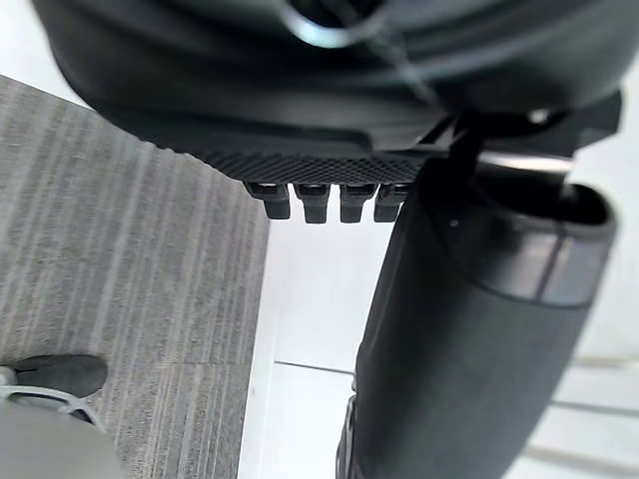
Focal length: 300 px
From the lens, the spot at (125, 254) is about 20.8 in away.
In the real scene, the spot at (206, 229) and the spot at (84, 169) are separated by 8.5 in, point to point.
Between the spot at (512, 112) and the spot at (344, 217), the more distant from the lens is the spot at (344, 217).
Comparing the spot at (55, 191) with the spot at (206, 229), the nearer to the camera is the spot at (55, 191).
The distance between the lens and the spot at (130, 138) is 22.1 in.
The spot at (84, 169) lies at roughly 20.1 in from the camera.
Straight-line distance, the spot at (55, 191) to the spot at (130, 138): 6.1 in.
